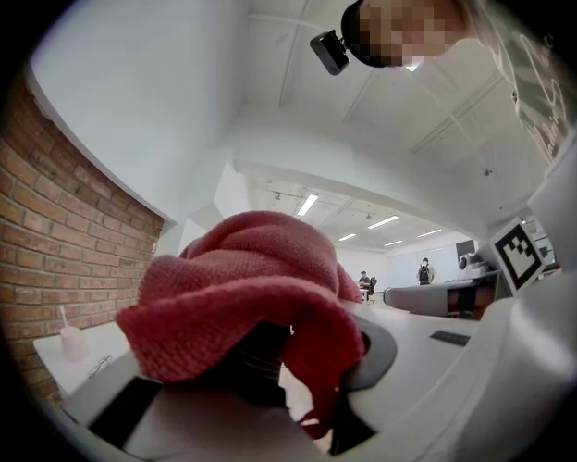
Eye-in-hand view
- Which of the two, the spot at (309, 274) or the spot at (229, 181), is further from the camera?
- The spot at (229, 181).
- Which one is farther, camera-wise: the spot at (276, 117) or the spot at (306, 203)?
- The spot at (306, 203).
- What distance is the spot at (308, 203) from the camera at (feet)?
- ~10.8 ft.
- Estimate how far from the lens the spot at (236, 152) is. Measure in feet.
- ~4.0 ft.
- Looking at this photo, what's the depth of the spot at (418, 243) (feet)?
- ~14.0 ft.
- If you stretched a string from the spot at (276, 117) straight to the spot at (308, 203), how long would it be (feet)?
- ~6.9 ft.
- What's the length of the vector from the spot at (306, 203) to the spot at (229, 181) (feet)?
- ~7.7 ft.
